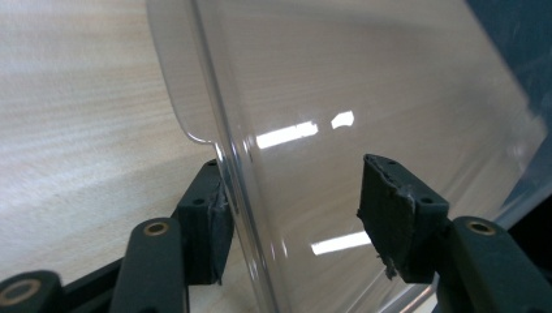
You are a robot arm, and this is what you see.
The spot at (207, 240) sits 2.6 in from the camera.
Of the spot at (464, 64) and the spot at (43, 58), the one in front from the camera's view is the spot at (43, 58).
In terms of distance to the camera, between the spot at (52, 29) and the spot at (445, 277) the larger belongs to the spot at (52, 29).
